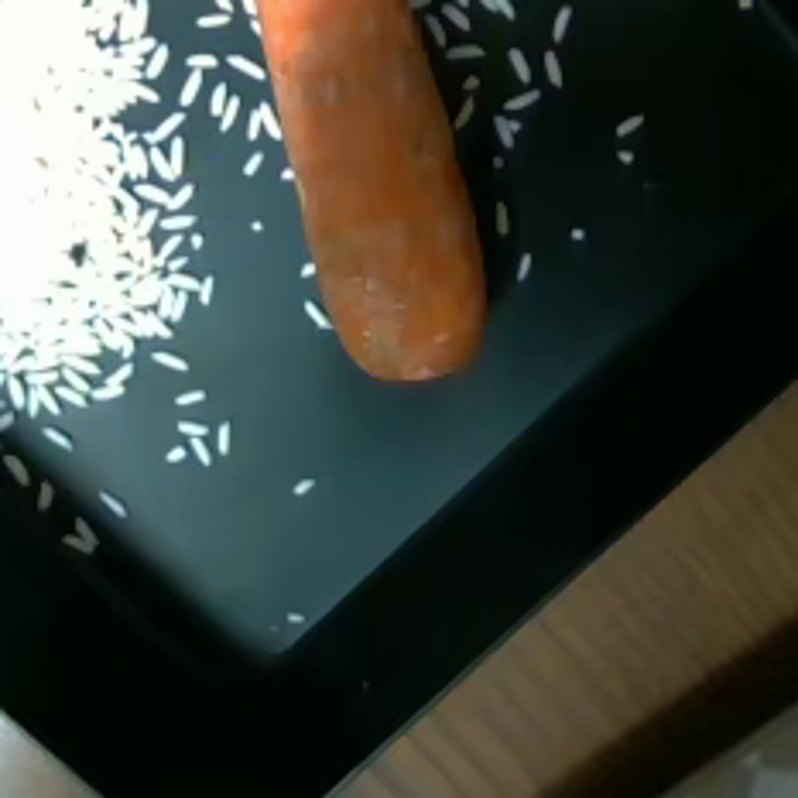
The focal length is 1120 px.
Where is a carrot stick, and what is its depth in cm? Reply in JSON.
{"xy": [368, 145], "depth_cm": 18.0}
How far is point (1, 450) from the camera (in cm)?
21.0
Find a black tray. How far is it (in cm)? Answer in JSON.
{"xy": [210, 700], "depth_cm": 21.9}
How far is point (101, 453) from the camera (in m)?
0.211
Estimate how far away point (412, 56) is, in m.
0.182
